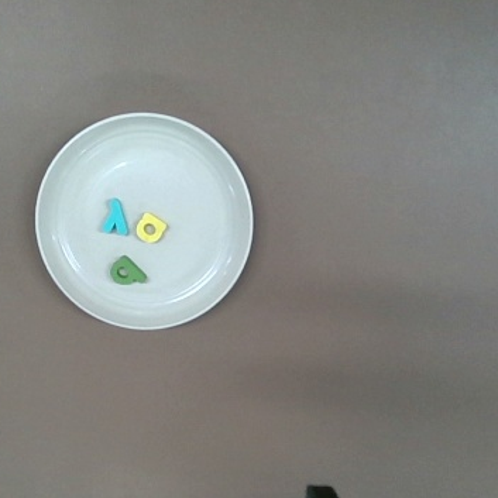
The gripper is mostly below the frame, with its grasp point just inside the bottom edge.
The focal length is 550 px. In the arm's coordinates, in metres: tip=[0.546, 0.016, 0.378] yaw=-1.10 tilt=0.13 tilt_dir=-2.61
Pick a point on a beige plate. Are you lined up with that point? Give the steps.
Beige plate: at (71, 260)
Going straight down, the gripper lands at: (167, 264)
Gap right in the image ≈ -0.091 m
Gap up in the image ≈ 0.006 m
Image right, in the arm's axes = (cos(yaw), sin(yaw)) = (cos(-1.10), sin(-1.10)) = (0.454, -0.891)
Image up, in the arm's axes = (-sin(yaw), cos(yaw)) = (0.891, 0.454)
Move = gap right * image right + gap up * image up = -0.091 * (0.454, -0.891) + 0.006 * (0.891, 0.454) = (-0.036, 0.084) m
New position = tip + move = (0.546, 0.016) + (-0.036, 0.084) = (0.510, 0.100) m
Distance to move = sqrt((-0.036)^2 + 0.084^2) = 0.091 m
Lined up (within 0.02 m)? 0.091 >= 0.02, so no
